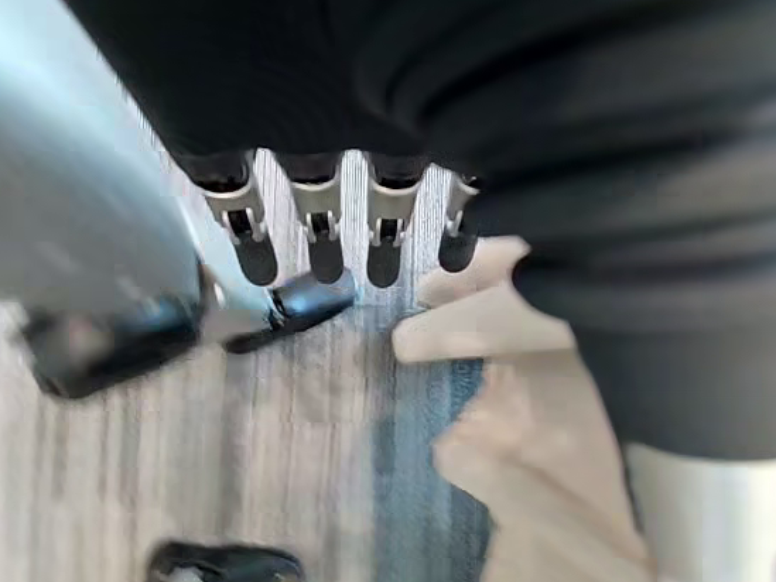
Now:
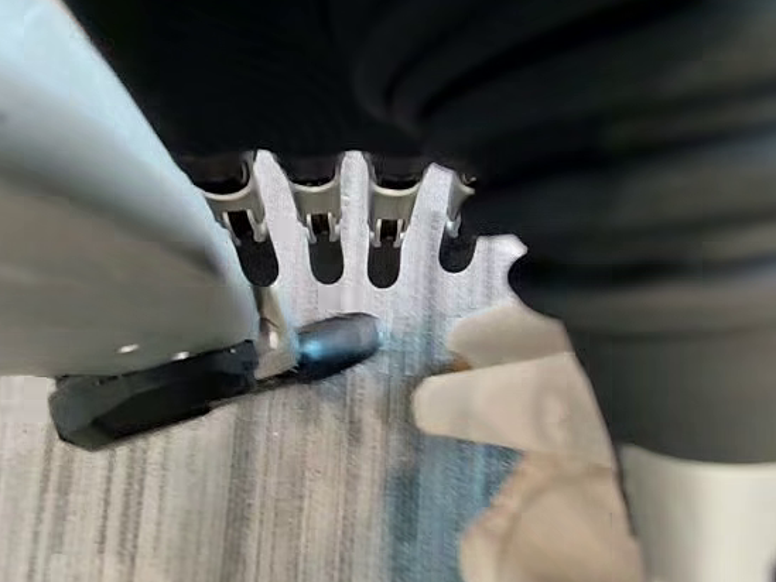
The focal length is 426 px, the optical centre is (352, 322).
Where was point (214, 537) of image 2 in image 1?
[209, 478]
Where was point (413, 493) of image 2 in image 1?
[391, 431]
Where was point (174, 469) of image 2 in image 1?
[169, 418]
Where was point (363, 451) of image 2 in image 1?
[344, 395]
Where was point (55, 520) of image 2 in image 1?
[55, 469]
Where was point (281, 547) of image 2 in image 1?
[272, 484]
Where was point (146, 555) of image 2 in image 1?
[145, 497]
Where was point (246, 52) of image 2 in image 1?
on the gripper
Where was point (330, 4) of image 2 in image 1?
on the gripper
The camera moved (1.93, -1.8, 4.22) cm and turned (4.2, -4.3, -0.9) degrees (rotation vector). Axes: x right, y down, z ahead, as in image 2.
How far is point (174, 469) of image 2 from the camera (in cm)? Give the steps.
In image 1: (169, 418)
Lens distortion: small
With the camera's turn undone = (169, 418) rotated by (-4.2, 4.3, 0.9) degrees = (201, 445)
Disparity in x = 201 − 174 = 27 px
Pixels from centre = 201 − 352 = -151 px
Depth = (focal length × move right − pixels from centre × move ahead) / disparity = (426 × 1.93 − (-151) × 4.22) / 27 = (822.18 − (-637.22)) / 27 = 1459.4 / 27 = 54.1 cm
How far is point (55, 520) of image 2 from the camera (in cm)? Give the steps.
In image 1: (55, 469)
Lens distortion: small
With the camera's turn undone = (55, 469) rotated by (-4.2, 4.3, 0.9) degrees = (91, 492)
Disparity in x = 91 − 55 = 36 px
Pixels from centre = 91 − 352 = -261 px
Depth = (focal length × move right − pixels from centre × move ahead) / disparity = (426 × 1.93 − (-261) × 4.22) / 36 = (822.18 − (-1101.42)) / 36 = 1923.6 / 36 = 53.4 cm
